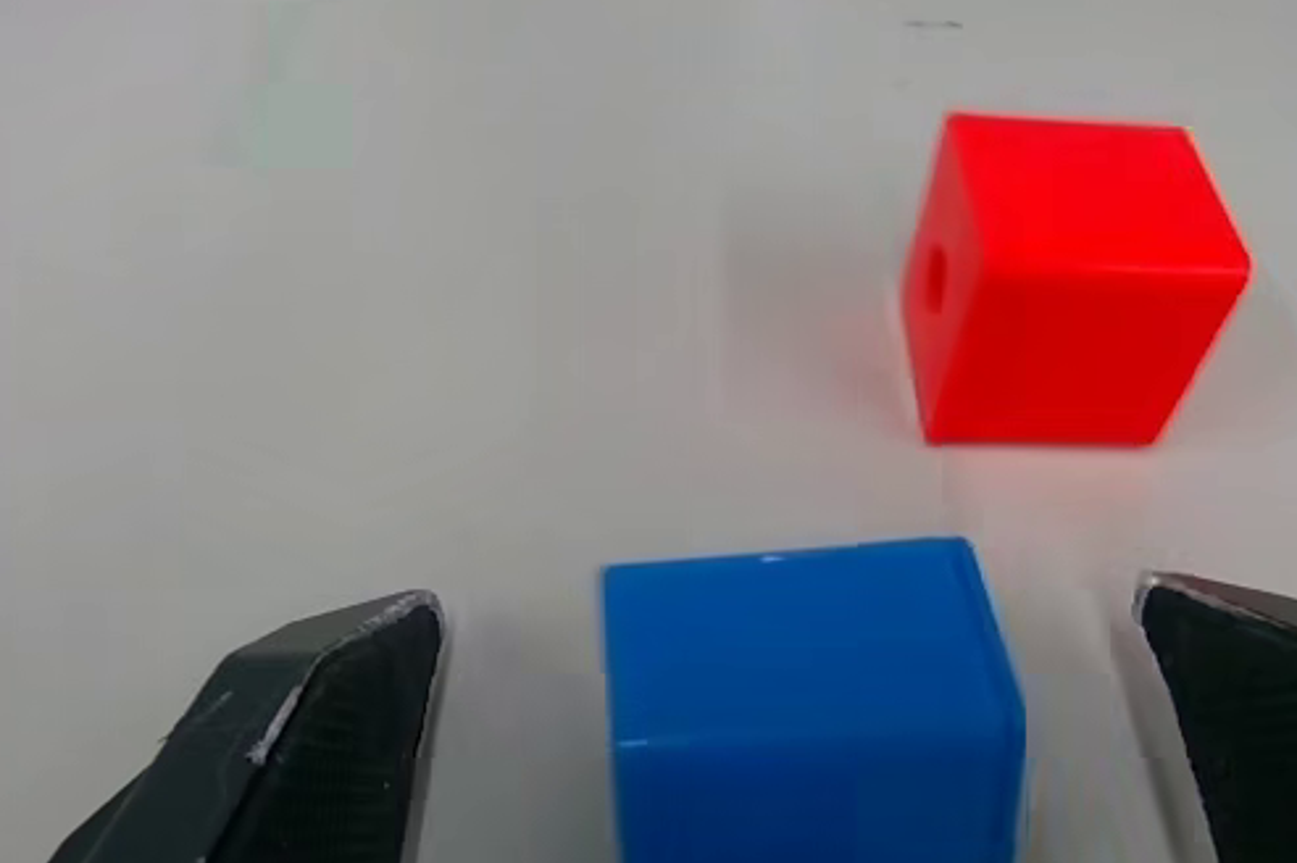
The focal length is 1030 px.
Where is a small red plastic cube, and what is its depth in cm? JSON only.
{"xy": [1066, 274], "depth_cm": 10.9}
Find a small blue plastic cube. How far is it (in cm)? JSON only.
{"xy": [808, 724], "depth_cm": 7.7}
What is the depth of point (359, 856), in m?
0.077
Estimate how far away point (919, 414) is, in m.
0.133
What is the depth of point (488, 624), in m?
0.111
